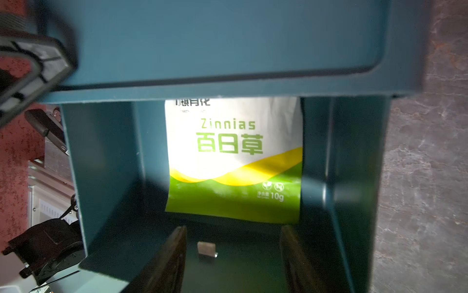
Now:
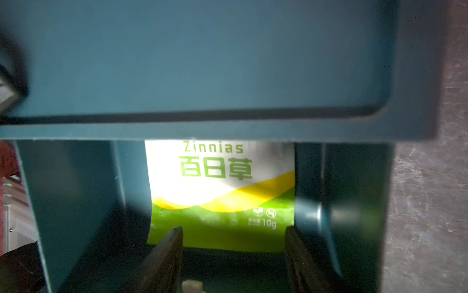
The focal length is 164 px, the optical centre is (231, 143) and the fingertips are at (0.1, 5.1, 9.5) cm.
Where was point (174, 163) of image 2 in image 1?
[192, 138]
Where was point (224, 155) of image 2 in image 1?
[238, 132]
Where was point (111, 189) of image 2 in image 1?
[133, 163]
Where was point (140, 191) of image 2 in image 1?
[159, 166]
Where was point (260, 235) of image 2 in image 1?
[268, 207]
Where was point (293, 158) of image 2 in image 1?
[301, 134]
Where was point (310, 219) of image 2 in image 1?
[315, 193]
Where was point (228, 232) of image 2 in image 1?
[239, 204]
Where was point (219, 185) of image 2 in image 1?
[231, 159]
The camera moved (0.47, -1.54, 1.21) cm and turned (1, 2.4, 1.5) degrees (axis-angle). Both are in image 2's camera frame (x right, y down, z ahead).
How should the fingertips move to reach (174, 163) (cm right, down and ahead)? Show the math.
Same point in image 1: (192, 138)
Lens distortion: small, but non-square pixels can throw off triangulation
Depth by eye ≈ 13.1 cm
Right of the camera ≈ -4.5 cm
Down from the camera ≈ 1.4 cm
From the fingertips = (right, down, depth) - fingertips = (-4.5, 1.4, 13.1) - (0.1, 5.1, 9.5) = (-4.6, -3.7, 3.6) cm
If I closed now, would that point be between the fingertips? no
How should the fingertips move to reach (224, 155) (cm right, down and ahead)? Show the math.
Same point in image 1: (238, 132)
Lens distortion: small
Without the rotation = (238, 132) rotated by (-1, -2.4, -1.5) degrees = (231, 135)
Shift in y = 135 - 155 = -20 px
Pixels from centre = 135 - 143 = -8 px
Depth = (focal length * move down - pixels from centre * move ahead) / shift = (164 * (-1.54) - (-8) * 1.21) / (-20) = (-252.56 - (-9.68)) / (-20) = -242.88 / (-20) = 12.1 cm
Right of the camera = (x - centre x) * depth / focal length = (224 - 231) * 12.1 / 164 = -0.5 cm
Down from the camera = (y - centre y) * depth / focal length = (155 - 143) * 12.1 / 164 = 0.9 cm
From the fingertips = (right, down, depth) - fingertips = (-0.5, 0.9, 12.1) - (0.1, 5.1, 9.5) = (-0.6, -4.2, 2.6) cm
If I closed now, would that point be between the fingertips? no
